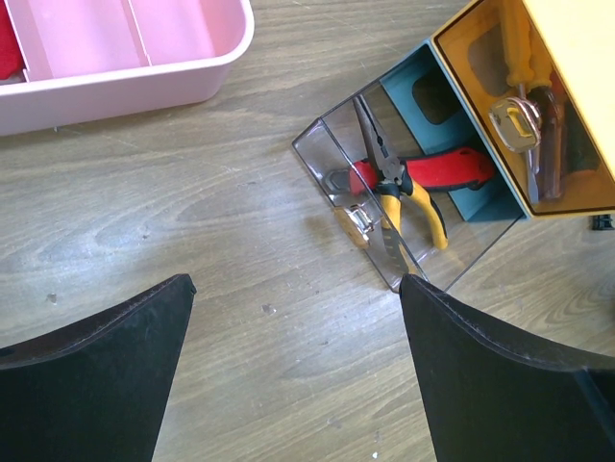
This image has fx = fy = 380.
<question>For the slowest grab of the yellow lid at (x=578, y=29), should the gripper parked at the left or right edge of the picture be used?</question>
<answer>Left.</answer>
<question>If you stood opposite the camera facing the lens, which side is the pink plastic compartment tray at (x=110, y=58) on, right or left?</question>
<answer>Right.</answer>
<question>If the yellow lid at (x=578, y=29) were dragged vertically to the bottom of the photo, would the bottom-right quarter contain it?</question>
<answer>Yes.</answer>
